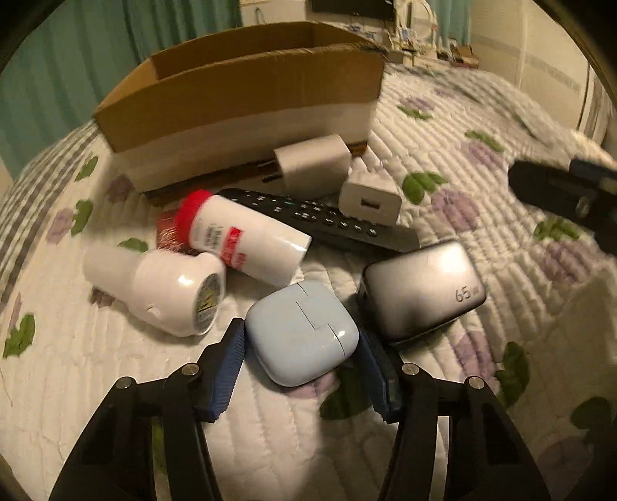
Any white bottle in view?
Yes
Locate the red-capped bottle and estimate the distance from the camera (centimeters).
(241,241), 12 centimetres
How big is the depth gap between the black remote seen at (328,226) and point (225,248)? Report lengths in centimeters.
2 centimetres
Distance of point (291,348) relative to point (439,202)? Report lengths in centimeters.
16 centimetres
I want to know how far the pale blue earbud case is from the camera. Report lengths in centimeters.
10 centimetres
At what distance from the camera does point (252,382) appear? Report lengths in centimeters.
11 centimetres
